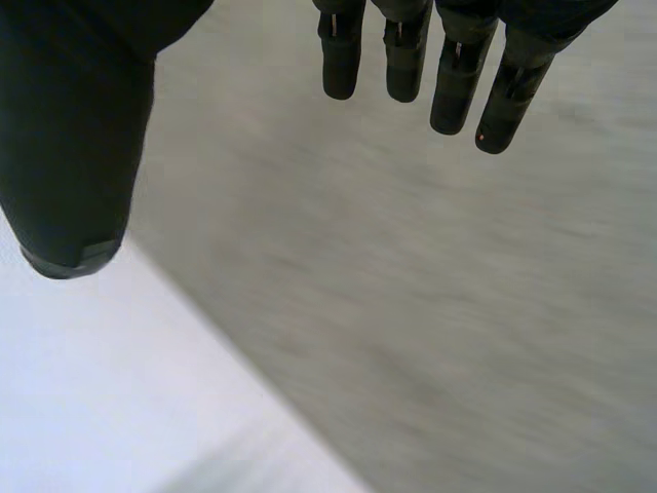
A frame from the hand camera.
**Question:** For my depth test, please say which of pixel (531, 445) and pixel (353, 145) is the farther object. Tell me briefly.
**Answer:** Probably pixel (353, 145).

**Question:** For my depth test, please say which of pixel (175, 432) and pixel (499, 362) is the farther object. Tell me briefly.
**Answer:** Probably pixel (499, 362).

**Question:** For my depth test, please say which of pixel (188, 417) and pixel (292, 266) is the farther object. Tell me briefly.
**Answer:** Probably pixel (292, 266).

